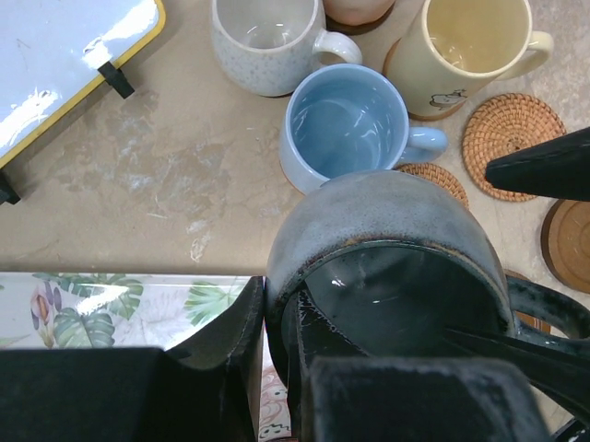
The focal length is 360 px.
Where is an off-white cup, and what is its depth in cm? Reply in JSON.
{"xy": [249, 34], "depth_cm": 32.5}
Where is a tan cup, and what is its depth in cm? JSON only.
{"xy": [462, 45], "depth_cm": 33.3}
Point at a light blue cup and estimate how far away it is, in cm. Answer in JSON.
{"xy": [347, 123], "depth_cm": 34.2}
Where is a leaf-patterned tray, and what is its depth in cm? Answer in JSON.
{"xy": [52, 310], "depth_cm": 33.7}
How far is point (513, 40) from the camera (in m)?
0.269
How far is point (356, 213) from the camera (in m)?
0.118
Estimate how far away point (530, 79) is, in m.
0.360
